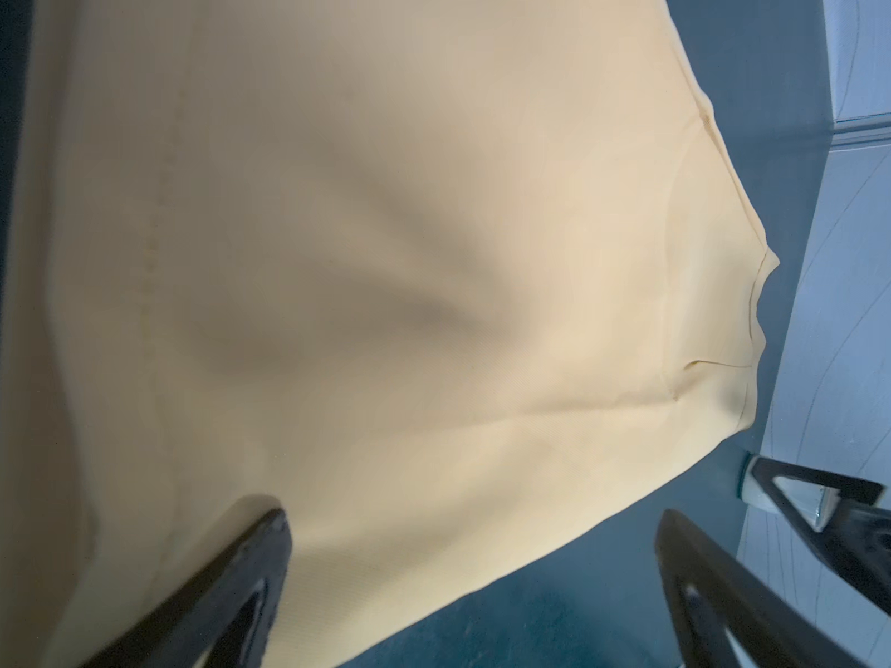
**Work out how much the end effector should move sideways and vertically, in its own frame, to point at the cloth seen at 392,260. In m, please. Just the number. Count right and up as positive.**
-0.020, 0.055

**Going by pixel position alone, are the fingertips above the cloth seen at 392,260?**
no

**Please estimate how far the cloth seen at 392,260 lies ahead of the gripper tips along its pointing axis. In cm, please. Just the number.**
4.1

